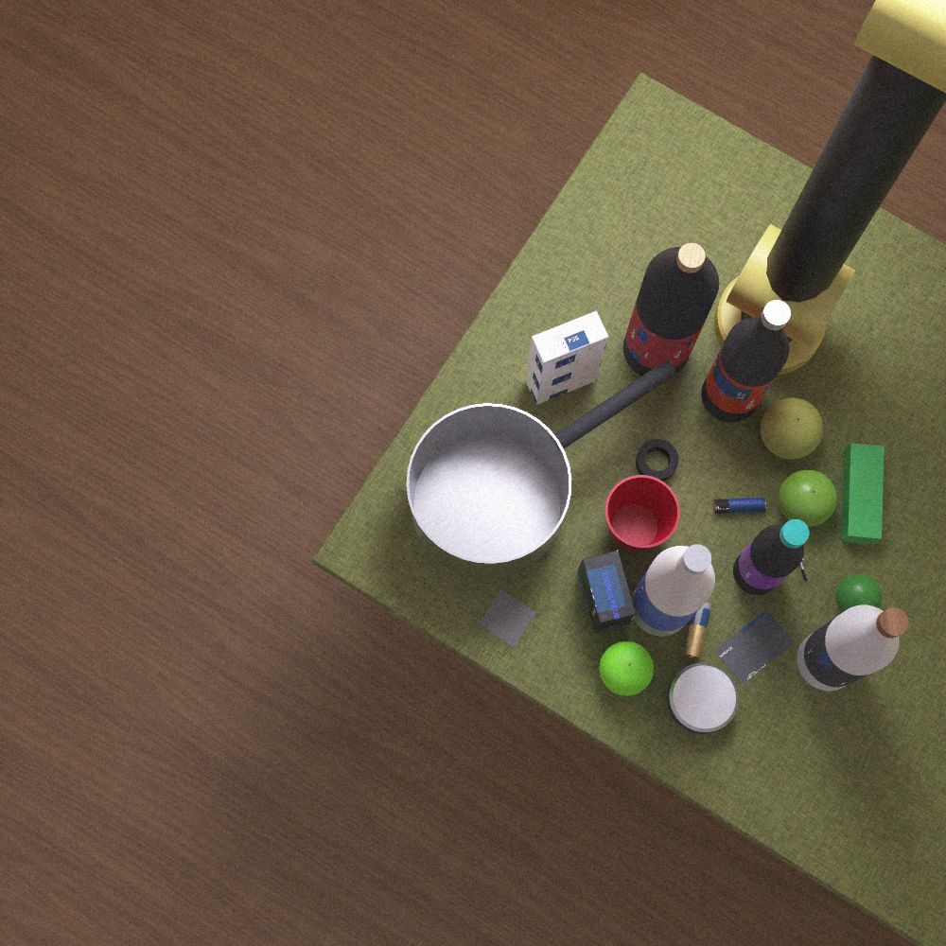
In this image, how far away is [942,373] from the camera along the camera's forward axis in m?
2.004

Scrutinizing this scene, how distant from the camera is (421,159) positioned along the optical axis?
2.763 meters

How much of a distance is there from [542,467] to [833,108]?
1214 mm

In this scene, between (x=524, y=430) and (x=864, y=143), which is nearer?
(x=864, y=143)

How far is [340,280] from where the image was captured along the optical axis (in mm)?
2701

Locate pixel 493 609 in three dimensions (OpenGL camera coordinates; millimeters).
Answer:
(26, -172, -1914)

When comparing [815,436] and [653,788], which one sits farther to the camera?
[653,788]

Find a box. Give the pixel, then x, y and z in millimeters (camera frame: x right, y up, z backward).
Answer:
[566, 358], at (113, 139, -1842)

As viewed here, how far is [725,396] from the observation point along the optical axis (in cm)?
190.1

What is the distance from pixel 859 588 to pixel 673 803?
0.736 meters

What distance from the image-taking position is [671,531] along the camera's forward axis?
6.097ft

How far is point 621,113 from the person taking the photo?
2.095 m

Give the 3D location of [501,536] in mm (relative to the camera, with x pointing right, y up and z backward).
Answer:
(37, -81, -1936)

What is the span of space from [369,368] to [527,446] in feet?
2.463

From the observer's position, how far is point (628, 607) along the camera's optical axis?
1837mm

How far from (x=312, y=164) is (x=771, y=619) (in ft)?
4.284

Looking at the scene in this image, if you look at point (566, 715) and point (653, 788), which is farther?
point (653, 788)

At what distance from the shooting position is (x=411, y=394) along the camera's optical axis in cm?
264.8
